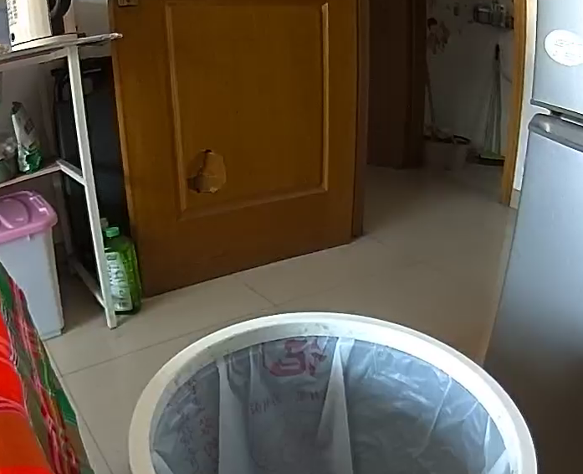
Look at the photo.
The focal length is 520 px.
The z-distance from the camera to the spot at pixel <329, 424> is 1.3 feet.
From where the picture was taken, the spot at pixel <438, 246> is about 6.1 feet away.
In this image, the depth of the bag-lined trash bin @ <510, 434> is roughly 0.9 feet.
